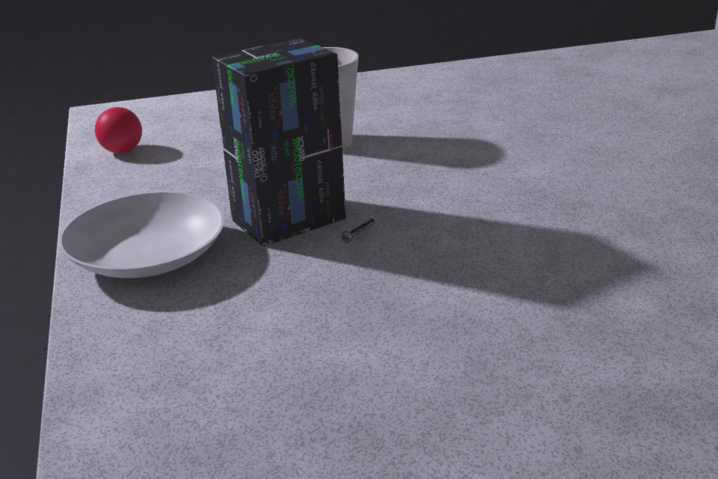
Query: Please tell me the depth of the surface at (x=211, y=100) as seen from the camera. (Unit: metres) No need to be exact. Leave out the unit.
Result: 1.24
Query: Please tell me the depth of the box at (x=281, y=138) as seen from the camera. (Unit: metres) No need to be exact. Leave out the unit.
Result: 0.82
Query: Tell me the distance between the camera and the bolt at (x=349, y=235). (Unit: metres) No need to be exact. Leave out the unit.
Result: 0.86
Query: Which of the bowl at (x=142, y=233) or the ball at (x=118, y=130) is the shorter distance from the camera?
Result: bowl
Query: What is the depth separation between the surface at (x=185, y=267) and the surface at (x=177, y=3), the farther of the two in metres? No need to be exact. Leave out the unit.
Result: 3.87
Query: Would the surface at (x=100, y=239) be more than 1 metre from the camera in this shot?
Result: no
